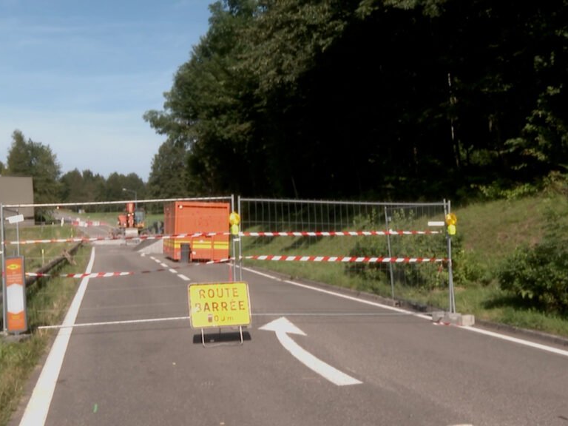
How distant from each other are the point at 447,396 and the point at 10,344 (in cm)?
579

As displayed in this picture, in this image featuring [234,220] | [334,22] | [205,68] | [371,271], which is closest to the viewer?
[234,220]

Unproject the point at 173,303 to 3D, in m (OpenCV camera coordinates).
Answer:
(-2.31, 1.89, 14.95)

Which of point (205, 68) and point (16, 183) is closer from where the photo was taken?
point (16, 183)

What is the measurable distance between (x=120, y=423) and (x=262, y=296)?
31.9ft

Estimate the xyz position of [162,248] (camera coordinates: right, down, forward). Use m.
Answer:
(-6.93, 2.00, 40.76)

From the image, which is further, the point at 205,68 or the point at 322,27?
the point at 205,68

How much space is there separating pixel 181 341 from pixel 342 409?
4.32 meters

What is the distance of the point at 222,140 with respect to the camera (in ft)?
153

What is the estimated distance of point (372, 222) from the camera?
16.5m

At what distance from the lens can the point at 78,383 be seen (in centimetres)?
762

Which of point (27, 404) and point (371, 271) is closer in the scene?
point (27, 404)

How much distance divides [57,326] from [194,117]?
1693 inches

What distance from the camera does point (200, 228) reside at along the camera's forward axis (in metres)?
29.6

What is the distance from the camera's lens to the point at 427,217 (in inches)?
570

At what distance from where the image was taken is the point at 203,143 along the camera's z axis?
1972 inches

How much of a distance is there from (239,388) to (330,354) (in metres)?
1.98

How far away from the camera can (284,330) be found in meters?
10.9

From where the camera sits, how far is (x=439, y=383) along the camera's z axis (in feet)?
23.9

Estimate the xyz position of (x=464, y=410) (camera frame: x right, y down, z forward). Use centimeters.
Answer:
(157, 172, 626)

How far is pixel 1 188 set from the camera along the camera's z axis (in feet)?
67.2

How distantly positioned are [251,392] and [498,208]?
14.7 metres

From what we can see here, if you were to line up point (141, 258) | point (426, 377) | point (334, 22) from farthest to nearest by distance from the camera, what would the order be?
point (141, 258)
point (334, 22)
point (426, 377)
